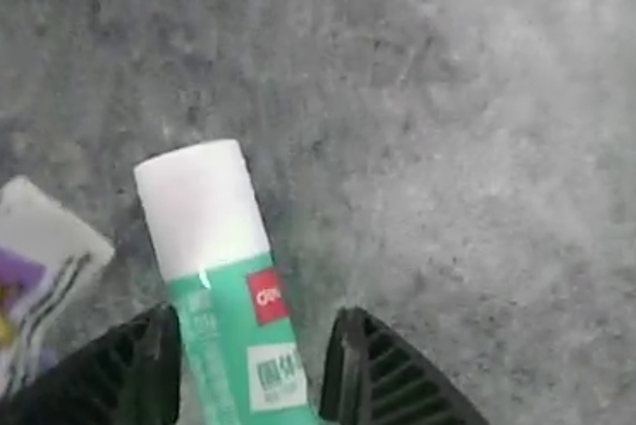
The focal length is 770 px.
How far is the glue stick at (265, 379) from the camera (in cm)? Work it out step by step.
Real span ≈ 1.9 cm
Opposite edges: (199, 398), (304, 368)
Span in the image = sqrt((304 - 199)^2 + (398 - 368)^2) = 109 px
Distance from the camera = focal length * real span / span in the image = 770 * 1.9 / 109 = 13.4 cm
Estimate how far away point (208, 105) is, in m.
0.150
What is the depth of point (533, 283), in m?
0.146
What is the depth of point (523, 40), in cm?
14.9
